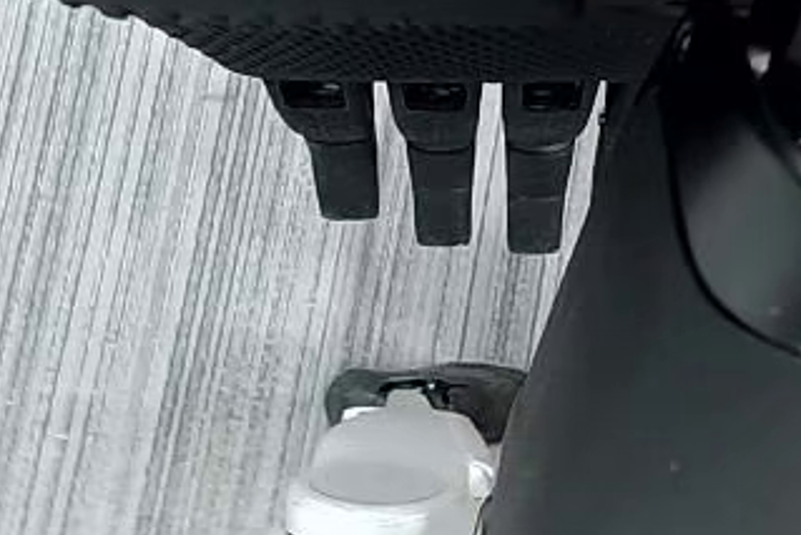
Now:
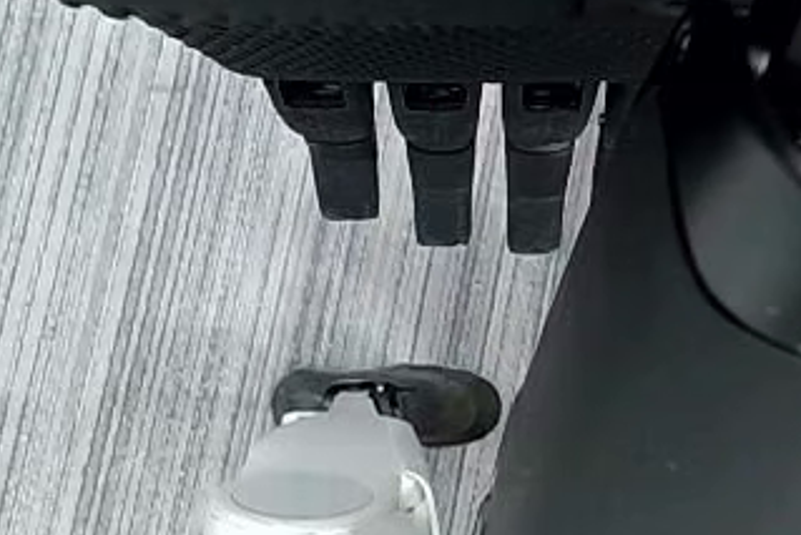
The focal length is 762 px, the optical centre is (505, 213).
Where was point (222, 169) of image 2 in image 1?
[273, 175]
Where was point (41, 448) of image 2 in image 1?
[106, 448]
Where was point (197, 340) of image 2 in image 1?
[252, 341]
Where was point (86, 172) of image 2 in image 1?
[145, 180]
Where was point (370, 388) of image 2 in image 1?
[422, 385]
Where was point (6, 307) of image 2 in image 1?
[71, 312]
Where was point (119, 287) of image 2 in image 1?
[177, 291]
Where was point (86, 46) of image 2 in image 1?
[142, 59]
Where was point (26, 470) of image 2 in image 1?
[92, 471]
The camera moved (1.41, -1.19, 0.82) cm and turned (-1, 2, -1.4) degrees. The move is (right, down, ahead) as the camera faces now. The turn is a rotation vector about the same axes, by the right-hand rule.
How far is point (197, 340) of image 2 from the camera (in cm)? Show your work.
Match in image 1: (252, 341)
Lens distortion: small
Corrected for the turn = (252, 341) rotated by (1, -2, 1.4) degrees = (220, 322)
Parallax in x = 220 - 197 = 23 px
Pixels from centre = 220 - 505 = -285 px
Depth = (focal length × move right - pixels from centre × move ahead) / parallax = (762 × 1.41 - (-285) × 0.82) / 23 = (1074.42 - (-233.7)) / 23 = 1308.12 / 23 = 56.9 cm
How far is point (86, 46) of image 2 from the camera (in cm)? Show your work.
Match in image 1: (142, 59)
Lens distortion: small
Corrected for the turn = (142, 59) rotated by (1, -2, 1.4) degrees = (111, 33)
Parallax in x = 111 - 86 = 25 px
Pixels from centre = 111 - 505 = -394 px
Depth = (focal length × move right - pixels from centre × move ahead) / parallax = (762 × 1.41 - (-394) × 0.82) / 25 = (1074.42 - (-323.08)) / 25 = 1397.5 / 25 = 55.9 cm
